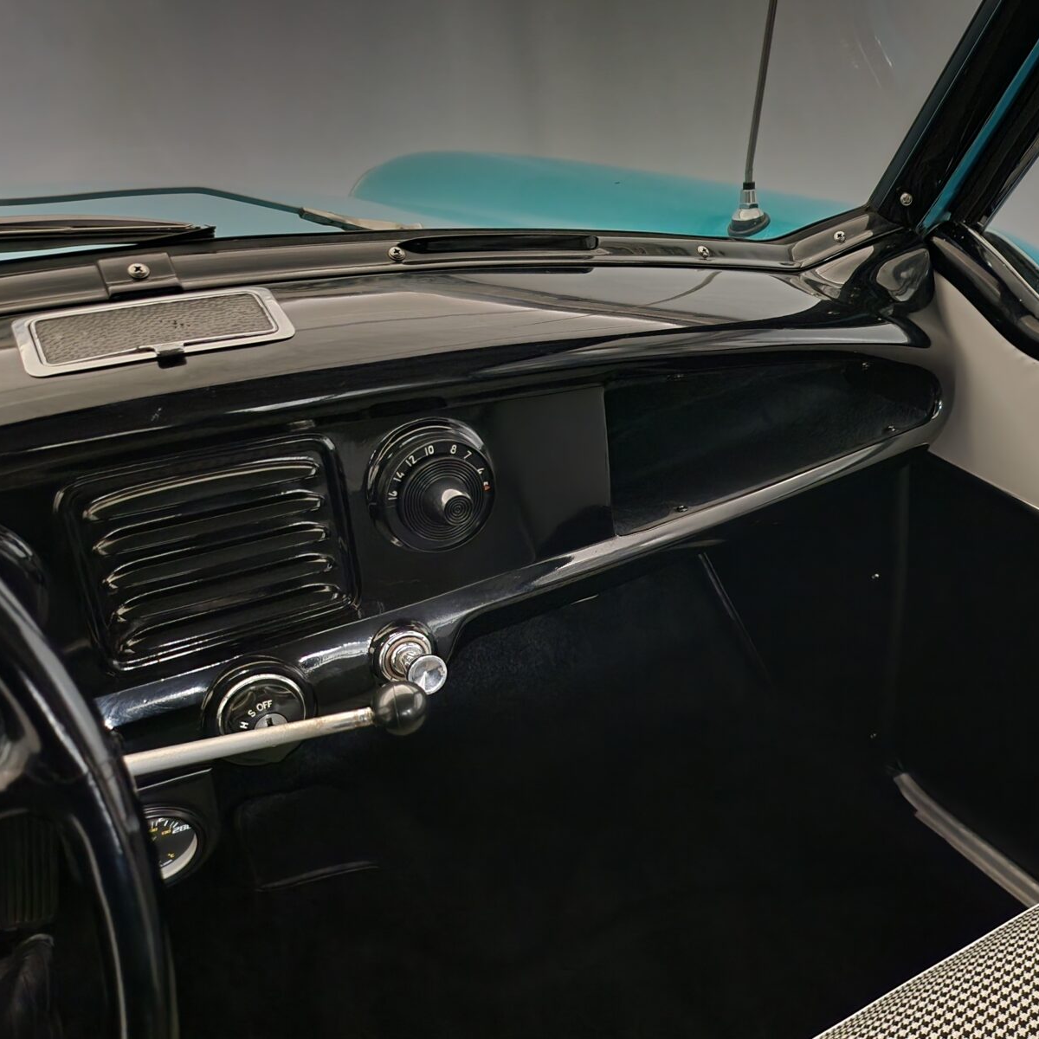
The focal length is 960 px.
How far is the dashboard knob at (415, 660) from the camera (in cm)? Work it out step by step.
Edges: (375, 663), (446, 663)
Actual size ≈ 4.3 cm
Size in pixels = 446 - 375 = 71 px
Depth = focal length · actual size / size in pixels = 960 · 4.3 / 71 = 58.1 cm
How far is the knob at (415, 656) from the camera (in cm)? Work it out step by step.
Edges: (375, 661), (445, 662)
Actual size ≈ 4.3 cm
Size in pixels = √((445 - 375)² + (662 - 661)²) = 70 px
Depth = focal length · actual size / size in pixels = 960 · 4.3 / 70 = 59.0 cm
